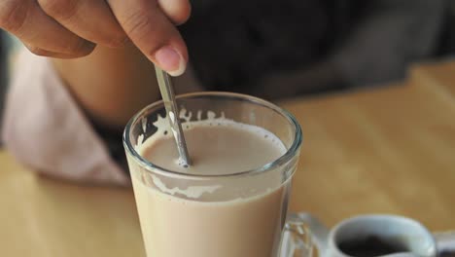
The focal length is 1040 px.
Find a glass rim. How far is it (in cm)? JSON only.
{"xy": [229, 175], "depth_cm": 44.7}
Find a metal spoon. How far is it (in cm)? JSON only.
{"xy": [173, 114], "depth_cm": 47.0}
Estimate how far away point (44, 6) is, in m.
0.449
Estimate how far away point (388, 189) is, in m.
0.643
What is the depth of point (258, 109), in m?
0.507
